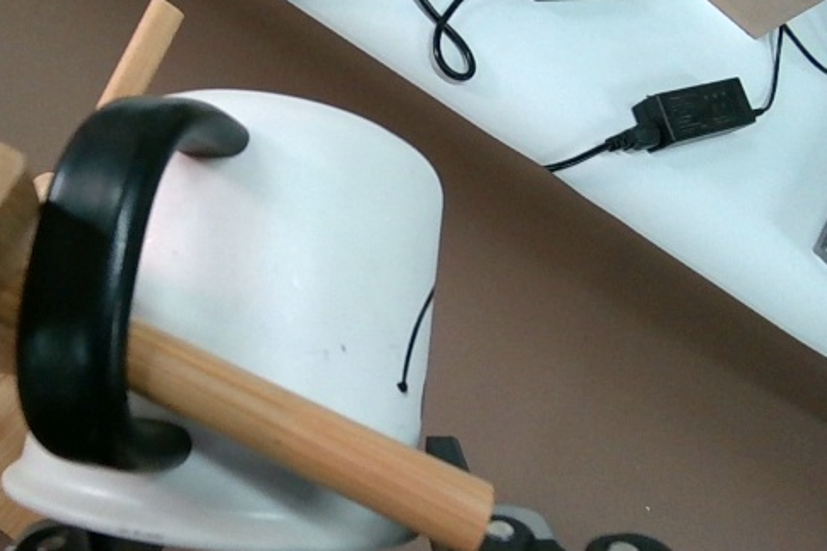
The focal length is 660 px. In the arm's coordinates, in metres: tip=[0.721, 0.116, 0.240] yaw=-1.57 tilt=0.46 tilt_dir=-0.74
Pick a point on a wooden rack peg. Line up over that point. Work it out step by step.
Wooden rack peg: at (302, 437)
Where the gripper would land: (299, 470)
Error right in the image ≈ -0.020 m
Error up in the image ≈ 0.014 m
Image right, in the arm's axes = (cos(yaw), sin(yaw)) = (cos(-1.57), sin(-1.57)) = (0.001, -1.000)
Image up, in the arm's axes = (-sin(yaw), cos(yaw)) = (1.000, 0.001)
Move = error right × image right + error up × image up = -0.020 × (0.001, -1.000) + 0.014 × (1.000, 0.001) = (0.014, 0.020) m
Goal = tip + move = (0.721, 0.116) + (0.014, 0.020) = (0.735, 0.136) m
Length of the move = √(0.014² + 0.020²) = 0.024 m
Lined up already (within 0.02 m)? 0.024 ≥ 0.02, so no
